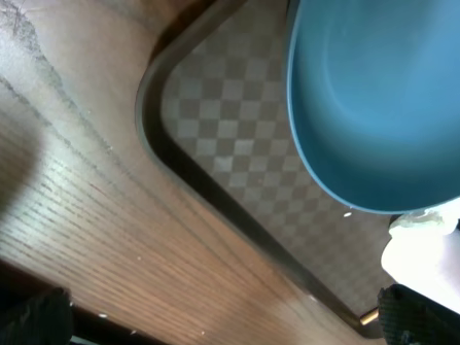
Moving the wider light-blue dish @ (418,75) which way, right or left, would make it more off-centre in the picture?
right

Of the two sideways gaps around the wider light-blue dish @ (418,75), is the gap to the left border the larger one?
yes

